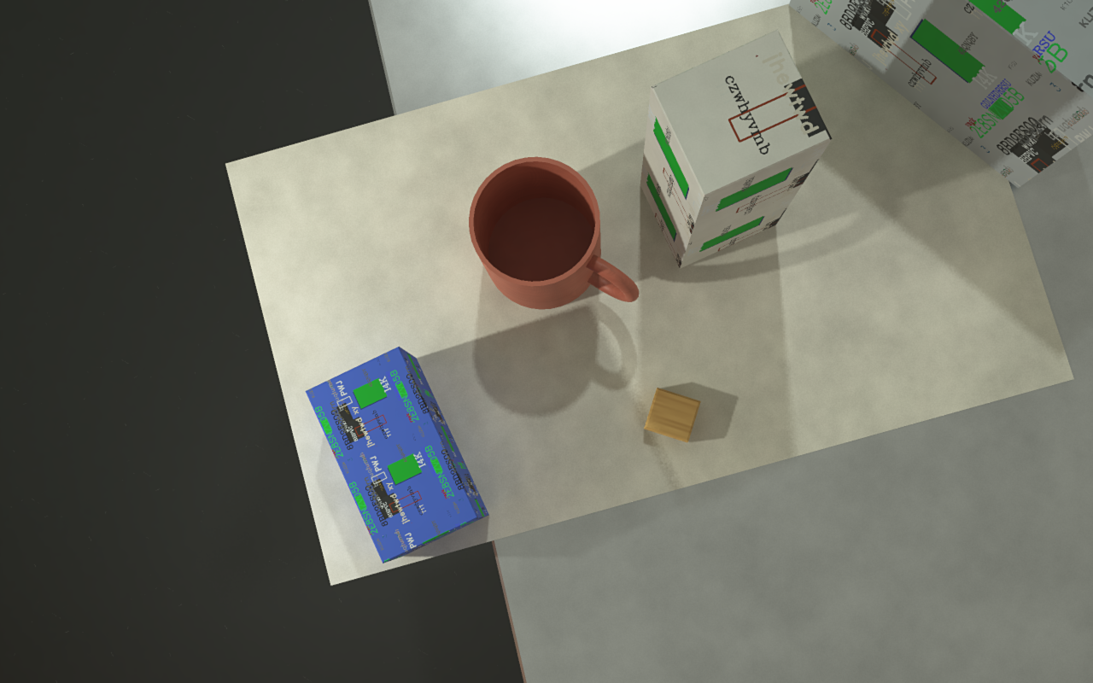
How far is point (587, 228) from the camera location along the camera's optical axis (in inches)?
35.01

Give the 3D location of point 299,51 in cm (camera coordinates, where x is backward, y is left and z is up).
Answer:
(-189.7, 37.5, 44.0)

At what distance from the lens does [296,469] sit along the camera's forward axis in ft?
5.987

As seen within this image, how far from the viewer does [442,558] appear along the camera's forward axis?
5.906 feet

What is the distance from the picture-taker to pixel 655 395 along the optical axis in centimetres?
86.3

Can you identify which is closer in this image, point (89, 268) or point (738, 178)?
point (738, 178)

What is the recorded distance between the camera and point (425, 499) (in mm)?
801

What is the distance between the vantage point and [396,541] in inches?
31.44

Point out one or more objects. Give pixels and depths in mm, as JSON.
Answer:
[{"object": "block", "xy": [672, 415], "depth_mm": 860}, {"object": "box", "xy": [729, 147], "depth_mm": 666}]

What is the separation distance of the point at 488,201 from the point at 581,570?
262 mm

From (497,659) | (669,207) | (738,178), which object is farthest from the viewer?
(497,659)

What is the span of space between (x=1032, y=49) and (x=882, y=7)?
116 mm

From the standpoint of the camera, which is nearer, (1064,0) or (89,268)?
(1064,0)

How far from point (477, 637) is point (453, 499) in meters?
1.037

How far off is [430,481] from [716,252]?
261 millimetres

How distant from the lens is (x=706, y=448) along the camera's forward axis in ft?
2.859

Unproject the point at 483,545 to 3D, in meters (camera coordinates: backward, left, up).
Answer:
(-1.799, 0.090, -0.294)

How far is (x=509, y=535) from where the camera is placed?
34.30 inches
